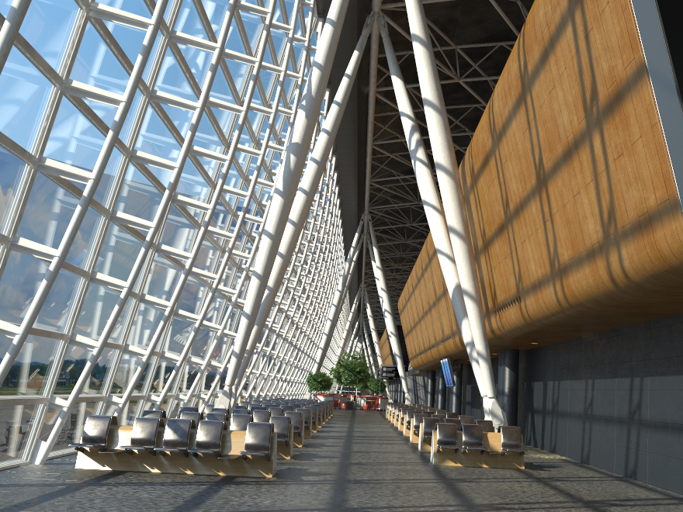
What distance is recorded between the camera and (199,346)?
20871mm

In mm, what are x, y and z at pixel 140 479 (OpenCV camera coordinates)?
(-3016, 3346, 9950)

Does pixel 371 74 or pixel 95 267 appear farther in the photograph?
pixel 371 74

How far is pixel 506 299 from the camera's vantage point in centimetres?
1649

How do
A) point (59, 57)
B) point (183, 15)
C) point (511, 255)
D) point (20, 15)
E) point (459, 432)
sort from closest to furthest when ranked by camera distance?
point (20, 15)
point (59, 57)
point (183, 15)
point (459, 432)
point (511, 255)

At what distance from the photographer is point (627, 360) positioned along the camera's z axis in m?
13.7

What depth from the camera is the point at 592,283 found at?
35.5 feet

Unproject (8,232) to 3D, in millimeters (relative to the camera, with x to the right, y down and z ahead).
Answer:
(-4400, -301, 9166)

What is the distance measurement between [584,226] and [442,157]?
800 cm

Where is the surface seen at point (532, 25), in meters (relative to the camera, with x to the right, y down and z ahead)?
(3.10, -3.69, 11.64)

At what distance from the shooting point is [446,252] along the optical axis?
21.1m

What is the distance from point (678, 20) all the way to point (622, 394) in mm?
7051

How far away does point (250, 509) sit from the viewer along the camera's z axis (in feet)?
26.0

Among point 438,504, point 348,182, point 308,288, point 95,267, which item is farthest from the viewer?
point 348,182

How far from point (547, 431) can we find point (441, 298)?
891 centimetres

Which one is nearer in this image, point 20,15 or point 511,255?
point 20,15

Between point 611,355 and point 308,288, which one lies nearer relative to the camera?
point 611,355

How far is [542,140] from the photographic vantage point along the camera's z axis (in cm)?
1204

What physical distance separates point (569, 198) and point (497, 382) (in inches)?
645

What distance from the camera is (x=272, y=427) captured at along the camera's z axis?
1117cm

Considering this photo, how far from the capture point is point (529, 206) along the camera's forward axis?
527 inches

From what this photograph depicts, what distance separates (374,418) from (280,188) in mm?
20738

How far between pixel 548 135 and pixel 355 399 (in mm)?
44765
